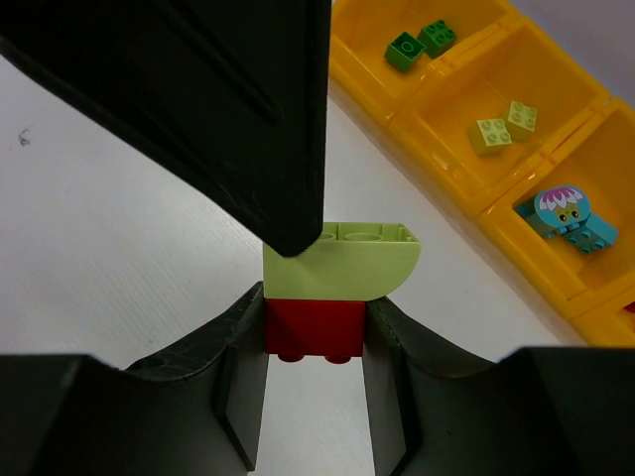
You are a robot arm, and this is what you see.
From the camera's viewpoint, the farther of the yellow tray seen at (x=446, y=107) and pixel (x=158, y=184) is the yellow tray seen at (x=446, y=107).
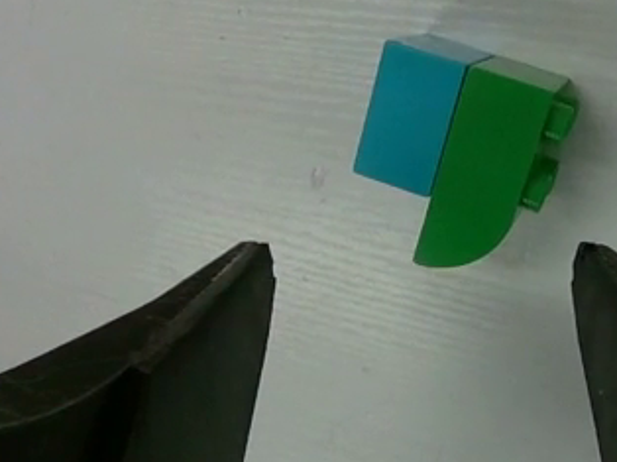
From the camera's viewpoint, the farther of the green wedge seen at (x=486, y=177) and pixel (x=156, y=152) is pixel (x=156, y=152).
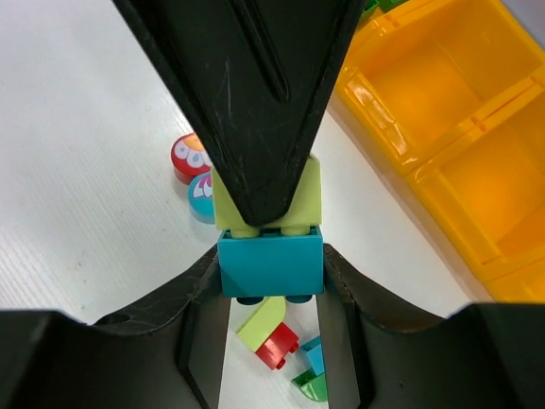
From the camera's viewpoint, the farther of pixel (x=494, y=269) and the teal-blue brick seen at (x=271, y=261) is pixel (x=494, y=269).
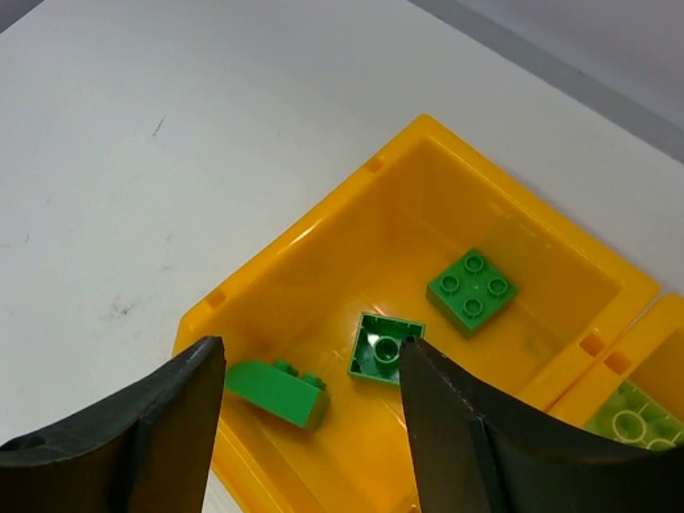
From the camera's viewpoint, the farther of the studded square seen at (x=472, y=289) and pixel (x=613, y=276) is the studded square seen at (x=472, y=289).
